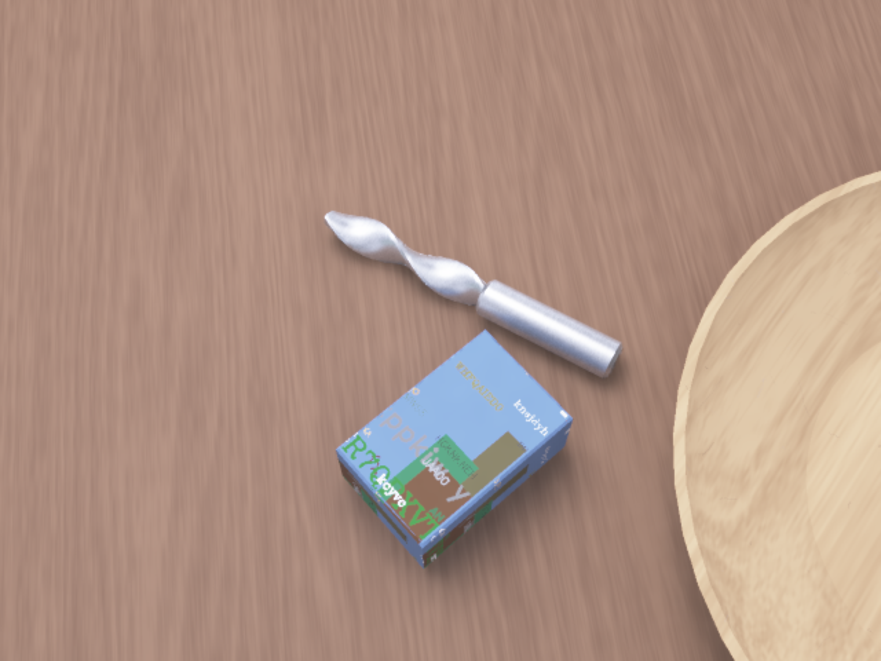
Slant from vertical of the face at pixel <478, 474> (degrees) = 90
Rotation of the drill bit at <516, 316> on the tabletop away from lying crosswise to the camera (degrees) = 30
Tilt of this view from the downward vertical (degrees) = 26
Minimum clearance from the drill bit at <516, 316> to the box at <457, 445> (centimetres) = 1.2
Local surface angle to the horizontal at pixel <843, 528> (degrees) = 0
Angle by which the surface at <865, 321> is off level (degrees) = 24
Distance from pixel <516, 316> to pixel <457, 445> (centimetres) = 5.2
